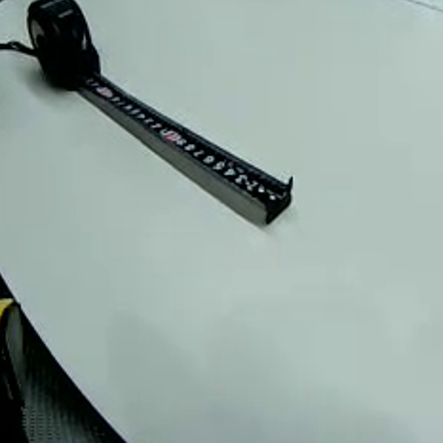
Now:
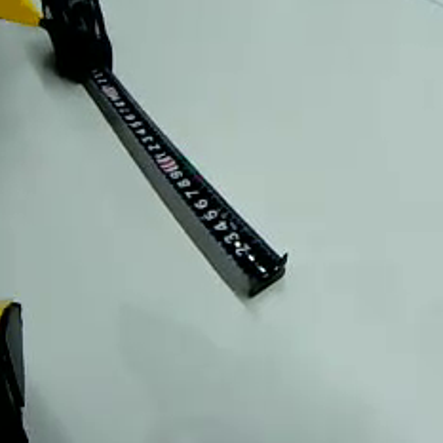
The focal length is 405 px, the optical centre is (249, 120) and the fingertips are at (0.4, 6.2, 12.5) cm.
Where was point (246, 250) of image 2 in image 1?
[255, 185]
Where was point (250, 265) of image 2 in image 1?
[261, 196]
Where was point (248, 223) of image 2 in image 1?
[252, 165]
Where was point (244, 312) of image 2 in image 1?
[262, 236]
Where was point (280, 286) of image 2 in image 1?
[290, 214]
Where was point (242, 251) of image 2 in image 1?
[252, 187]
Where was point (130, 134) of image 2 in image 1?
[131, 121]
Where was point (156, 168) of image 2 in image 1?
[162, 141]
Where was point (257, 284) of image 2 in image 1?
[270, 212]
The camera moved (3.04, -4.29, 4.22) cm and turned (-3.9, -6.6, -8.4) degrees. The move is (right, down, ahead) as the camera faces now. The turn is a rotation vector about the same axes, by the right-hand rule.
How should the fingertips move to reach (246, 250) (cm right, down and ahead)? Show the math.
Match in image 1: (255, 185)
Lens distortion: small
Corrected for the turn = (255, 185) rotated by (3.9, 6.6, 8.4) degrees = (294, 161)
Shift in y = 161 − 250 = -89 px
Pixels from centre = 161 − 120 = 41 px
Depth = (focal length × move down − pixels from centre × move ahead) / shift = (405 × (-4.29) − 41 × 4.22) / (-89) = (-1737.45 − 173.02) / (-89) = -1910.47 / (-89) = 21.5 cm
Right of the camera ≈ -0.2 cm
Down from the camera ≈ 7.1 cm
Offset = (right, down, depth) − fingertips = (-0.2, 7.1, 21.5) − (0.4, 6.2, 12.5) = (-0.6, 0.9, 9.0) cm
If I closed now, would that point be between the fingertips? no
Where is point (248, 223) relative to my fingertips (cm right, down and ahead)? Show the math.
Match in image 1: (252, 165)
Lens distortion: small
Corrected for the turn = (252, 165) rotated by (3.9, 6.6, 8.4) degrees = (294, 141)
Shift in y = 141 − 223 = -82 px
Pixels from centre = 141 − 120 = 21 px
Depth = (focal length × move down − pixels from centre × move ahead) / shift = (405 × (-4.29) − 21 × 4.22) / (-82) = (-1737.45 − 88.62) / (-82) = -1826.07 / (-82) = 22.3 cm
Right of the camera = (x − centre x) × depth / focal length = (248 − 249) × 22.3 / 405 = -0.1 cm
Down from the camera = (y − centre y) × depth / focal length = (223 − 120) × 22.3 / 405 = 5.7 cm
Offset = (right, down, depth) − fingertips = (-0.1, 5.7, 22.3) − (0.4, 6.2, 12.5) = (-0.5, -0.5, 9.8) cm
If I closed now, would that point be between the fingertips? no
